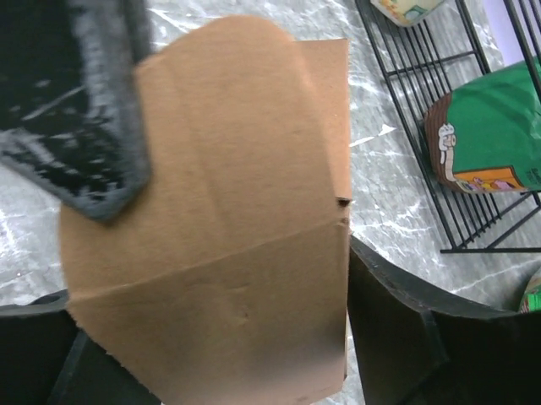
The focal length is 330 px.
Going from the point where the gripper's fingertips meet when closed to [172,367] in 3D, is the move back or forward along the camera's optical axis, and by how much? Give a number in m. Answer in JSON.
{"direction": "back", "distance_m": 0.068}

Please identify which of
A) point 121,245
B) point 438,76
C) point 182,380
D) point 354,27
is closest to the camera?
point 121,245

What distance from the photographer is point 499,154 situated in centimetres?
30.5

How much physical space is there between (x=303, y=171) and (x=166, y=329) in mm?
46

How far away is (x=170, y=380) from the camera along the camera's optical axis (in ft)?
0.276

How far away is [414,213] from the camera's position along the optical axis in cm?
37.1

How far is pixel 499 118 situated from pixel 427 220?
0.424 ft

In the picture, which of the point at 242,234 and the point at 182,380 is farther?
the point at 182,380

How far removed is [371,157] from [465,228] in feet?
0.523

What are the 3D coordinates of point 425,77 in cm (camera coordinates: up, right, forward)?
(14.9, 18.0, 39.8)

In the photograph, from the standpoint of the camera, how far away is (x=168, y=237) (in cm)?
6.1

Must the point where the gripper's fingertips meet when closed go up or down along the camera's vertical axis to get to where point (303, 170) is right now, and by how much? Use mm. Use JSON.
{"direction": "up", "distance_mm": 24}

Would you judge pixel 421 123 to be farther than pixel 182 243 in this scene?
Yes

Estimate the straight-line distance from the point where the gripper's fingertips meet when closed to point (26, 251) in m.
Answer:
0.169

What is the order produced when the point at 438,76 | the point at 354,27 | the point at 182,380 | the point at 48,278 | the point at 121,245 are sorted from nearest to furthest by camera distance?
the point at 121,245, the point at 182,380, the point at 48,278, the point at 354,27, the point at 438,76

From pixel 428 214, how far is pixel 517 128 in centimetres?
12.8

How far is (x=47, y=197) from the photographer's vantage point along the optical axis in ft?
0.727

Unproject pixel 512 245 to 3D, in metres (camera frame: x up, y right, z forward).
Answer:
(-0.062, 0.320, 0.446)

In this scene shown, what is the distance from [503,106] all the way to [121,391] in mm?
351

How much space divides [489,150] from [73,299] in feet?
1.153

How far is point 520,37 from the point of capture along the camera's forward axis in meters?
0.255

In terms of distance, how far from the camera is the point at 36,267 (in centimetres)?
21.4

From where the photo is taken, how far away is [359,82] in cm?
36.1

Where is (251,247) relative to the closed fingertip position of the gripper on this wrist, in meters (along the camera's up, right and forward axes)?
(0.009, 0.000, -0.084)

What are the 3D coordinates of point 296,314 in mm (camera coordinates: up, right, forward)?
(-28, 5, 82)

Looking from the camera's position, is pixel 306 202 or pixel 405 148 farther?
pixel 405 148

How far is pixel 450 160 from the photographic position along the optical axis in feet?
1.134
